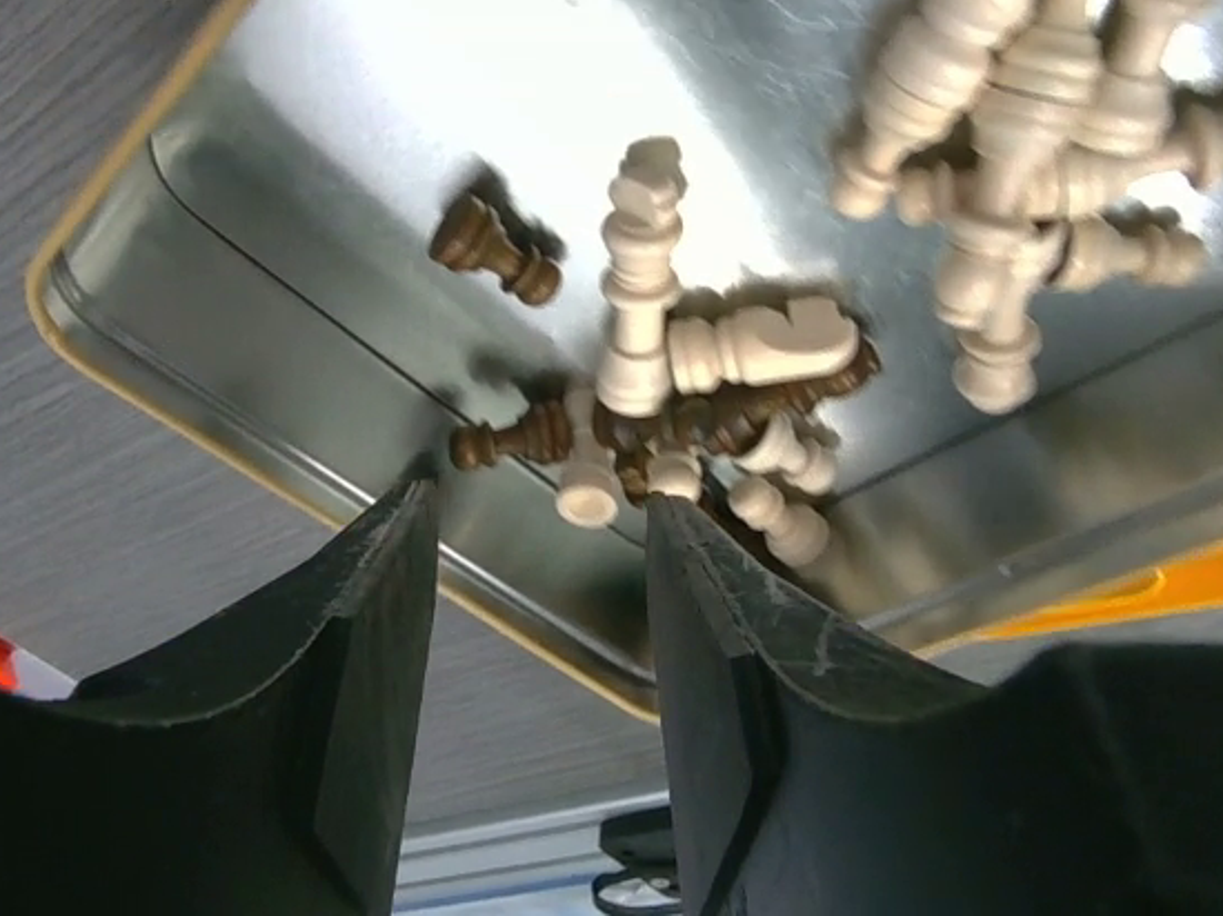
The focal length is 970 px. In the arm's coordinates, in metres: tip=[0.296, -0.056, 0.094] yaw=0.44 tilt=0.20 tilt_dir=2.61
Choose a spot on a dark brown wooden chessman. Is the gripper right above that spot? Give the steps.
Dark brown wooden chessman: at (472, 247)
Going straight down, the gripper lands at: (576, 243)
Offset right in the image ≈ -0.020 m
Offset up in the image ≈ 0.006 m
Image right, in the arm's axes = (cos(yaw), sin(yaw)) = (cos(0.44), sin(0.44)) = (0.905, 0.426)
Image up, in the arm's axes = (-sin(yaw), cos(yaw)) = (-0.426, 0.905)
Move = offset right × image right + offset up × image up = -0.020 × (0.905, 0.426) + 0.006 × (-0.426, 0.905) = (-0.021, -0.003) m
New position = tip + move = (0.296, -0.056) + (-0.021, -0.003) = (0.275, -0.059) m
Distance to move = √((-0.021)² + (-0.003)²) = 0.021 m
Lined up (within 0.02 m)? 0.021 ≥ 0.02, so no
